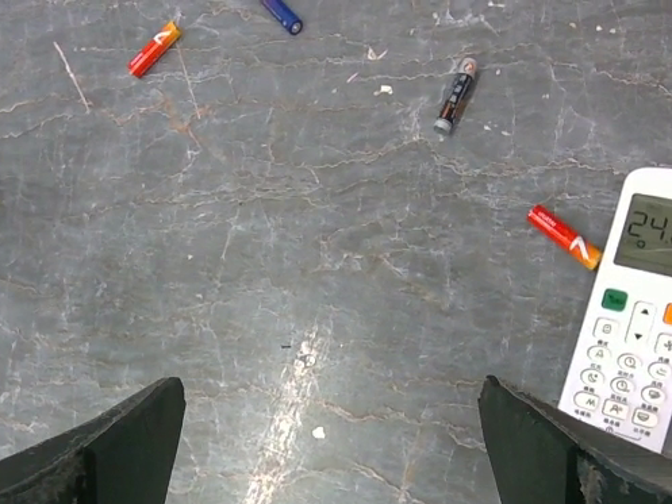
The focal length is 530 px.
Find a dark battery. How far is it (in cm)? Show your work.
Pixel: (464, 81)
Edges: (442, 134), (474, 59)
Size in the image = sqrt((474 - 442)^2 + (134 - 59)^2) = 82 px
Actual size: about 4.6 cm
Distance = focal length * actual size / size in the image = 530 * 4.6 / 82 = 29.7 cm
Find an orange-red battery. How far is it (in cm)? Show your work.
Pixel: (542, 216)
Edges: (531, 209), (598, 263)
Size in the image = sqrt((598 - 531)^2 + (263 - 209)^2) = 86 px
Actual size: about 4.3 cm
Distance = focal length * actual size / size in the image = 530 * 4.3 / 86 = 26.5 cm
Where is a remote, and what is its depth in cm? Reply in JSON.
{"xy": [651, 289], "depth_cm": 24.1}
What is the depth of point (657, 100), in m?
0.270
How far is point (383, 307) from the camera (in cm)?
29.5
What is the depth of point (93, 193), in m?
0.357
